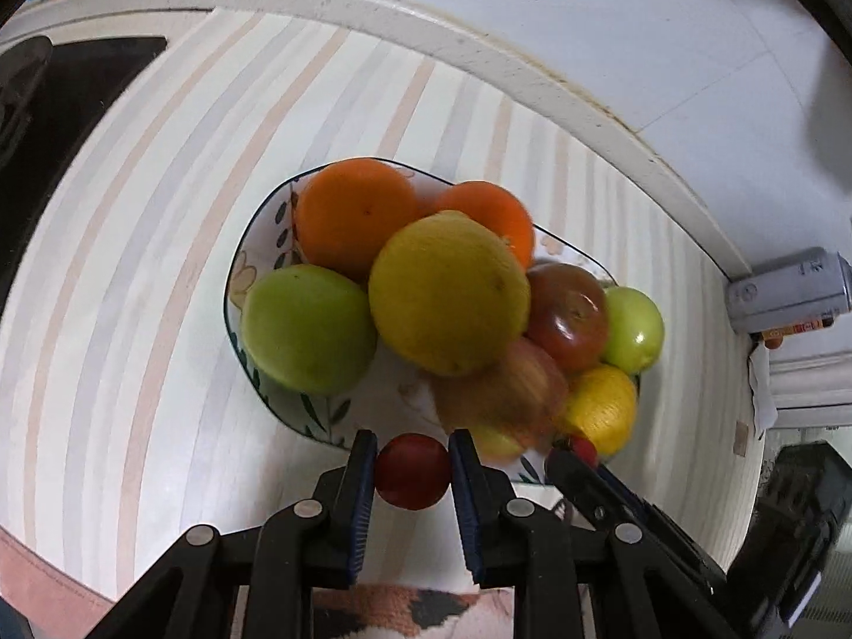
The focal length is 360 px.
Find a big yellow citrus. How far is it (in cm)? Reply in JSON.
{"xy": [448, 293], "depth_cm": 11.4}
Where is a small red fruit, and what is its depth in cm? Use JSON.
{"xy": [412, 471], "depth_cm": 10.3}
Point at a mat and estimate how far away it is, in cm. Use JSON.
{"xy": [407, 634], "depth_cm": 18.2}
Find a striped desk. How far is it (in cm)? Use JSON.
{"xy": [131, 275], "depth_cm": 15.9}
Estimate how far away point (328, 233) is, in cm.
15.0
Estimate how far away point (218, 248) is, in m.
0.179
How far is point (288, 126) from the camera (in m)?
0.199
